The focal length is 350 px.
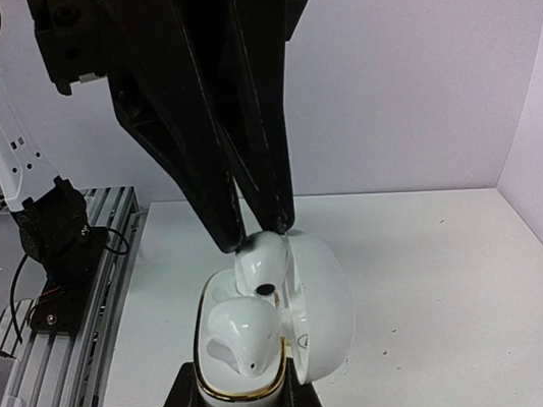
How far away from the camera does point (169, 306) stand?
424 millimetres

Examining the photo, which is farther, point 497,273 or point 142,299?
point 497,273

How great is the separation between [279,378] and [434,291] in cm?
44.1

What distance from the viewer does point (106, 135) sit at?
0.526 meters

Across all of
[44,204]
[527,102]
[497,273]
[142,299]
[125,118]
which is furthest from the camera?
[527,102]

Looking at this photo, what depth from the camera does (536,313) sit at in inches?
15.77

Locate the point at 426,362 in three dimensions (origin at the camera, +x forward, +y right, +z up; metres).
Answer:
(0.360, 0.186, -0.188)

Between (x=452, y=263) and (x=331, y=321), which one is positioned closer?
(x=331, y=321)

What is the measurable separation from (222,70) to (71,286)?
41.6cm

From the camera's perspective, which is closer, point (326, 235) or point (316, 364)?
point (316, 364)

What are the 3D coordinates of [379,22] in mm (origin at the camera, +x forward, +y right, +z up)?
(453, 162, 263)

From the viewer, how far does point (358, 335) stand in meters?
0.396

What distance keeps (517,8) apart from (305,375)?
26.16 inches

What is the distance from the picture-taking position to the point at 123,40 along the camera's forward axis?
0.078 meters

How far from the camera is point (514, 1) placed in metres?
0.428

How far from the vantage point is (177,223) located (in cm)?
55.6

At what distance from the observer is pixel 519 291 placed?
436 mm

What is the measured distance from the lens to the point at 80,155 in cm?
54.1

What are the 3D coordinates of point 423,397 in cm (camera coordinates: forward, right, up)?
(32.5, 17.2, -21.4)

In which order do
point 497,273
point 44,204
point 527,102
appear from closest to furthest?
point 44,204, point 497,273, point 527,102

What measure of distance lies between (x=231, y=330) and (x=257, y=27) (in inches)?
3.21

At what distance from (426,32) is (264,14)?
490 millimetres

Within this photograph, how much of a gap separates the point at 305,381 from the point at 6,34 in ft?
1.980
